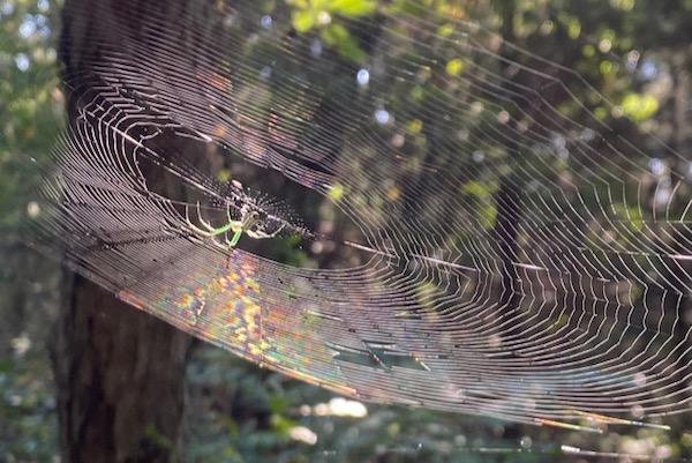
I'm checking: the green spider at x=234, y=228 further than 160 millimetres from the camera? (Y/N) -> Y.
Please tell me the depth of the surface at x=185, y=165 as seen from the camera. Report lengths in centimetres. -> 31.1 centimetres.
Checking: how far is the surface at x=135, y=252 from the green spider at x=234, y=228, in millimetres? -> 30 millimetres.
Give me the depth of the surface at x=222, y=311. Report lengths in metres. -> 0.295 metres.
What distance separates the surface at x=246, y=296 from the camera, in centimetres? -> 29.8 centimetres.
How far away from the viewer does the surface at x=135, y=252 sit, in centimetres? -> 30.3 centimetres.
